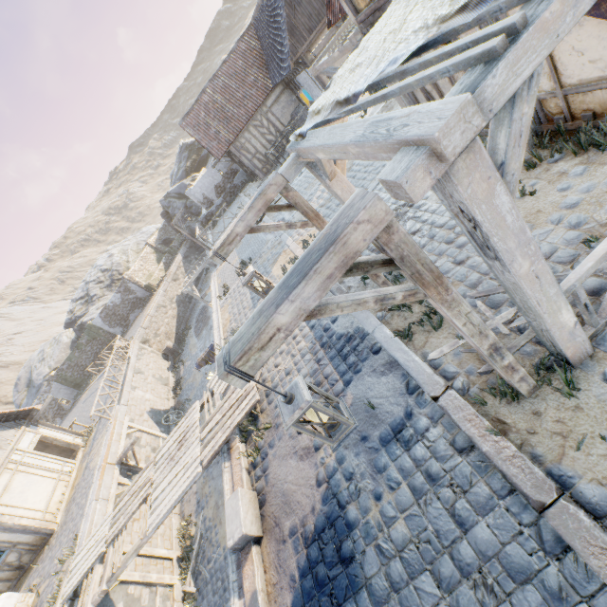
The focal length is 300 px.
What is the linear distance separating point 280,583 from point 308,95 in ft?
37.7

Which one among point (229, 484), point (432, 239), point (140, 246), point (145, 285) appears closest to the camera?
point (432, 239)

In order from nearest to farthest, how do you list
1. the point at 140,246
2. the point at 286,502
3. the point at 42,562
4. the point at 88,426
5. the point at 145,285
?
1. the point at 286,502
2. the point at 42,562
3. the point at 88,426
4. the point at 145,285
5. the point at 140,246

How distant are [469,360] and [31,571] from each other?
18.5 m

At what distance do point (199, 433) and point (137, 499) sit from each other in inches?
107

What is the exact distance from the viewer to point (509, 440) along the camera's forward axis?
10.5 ft

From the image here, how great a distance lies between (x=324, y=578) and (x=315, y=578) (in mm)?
164

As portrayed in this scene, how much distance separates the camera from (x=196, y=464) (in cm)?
692

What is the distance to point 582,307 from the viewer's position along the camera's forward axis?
9.57ft

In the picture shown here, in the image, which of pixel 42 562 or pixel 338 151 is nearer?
pixel 338 151

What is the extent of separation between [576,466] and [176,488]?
7395mm

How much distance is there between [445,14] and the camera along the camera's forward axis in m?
2.21

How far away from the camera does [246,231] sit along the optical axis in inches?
169

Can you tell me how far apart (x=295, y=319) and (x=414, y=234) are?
496 centimetres

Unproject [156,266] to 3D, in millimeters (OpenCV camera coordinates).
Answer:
(-16355, -4076, 33875)

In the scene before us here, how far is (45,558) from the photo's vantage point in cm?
1194

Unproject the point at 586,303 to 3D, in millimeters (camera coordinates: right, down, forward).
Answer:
(2682, 4, 2875)

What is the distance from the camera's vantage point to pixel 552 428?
2.99 meters

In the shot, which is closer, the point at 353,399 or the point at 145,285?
the point at 353,399

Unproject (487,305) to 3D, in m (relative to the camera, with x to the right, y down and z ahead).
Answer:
(2.53, 0.03, 4.16)

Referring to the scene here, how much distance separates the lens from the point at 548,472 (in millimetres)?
2842

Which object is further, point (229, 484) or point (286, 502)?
point (229, 484)

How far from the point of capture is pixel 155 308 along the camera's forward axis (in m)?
27.0
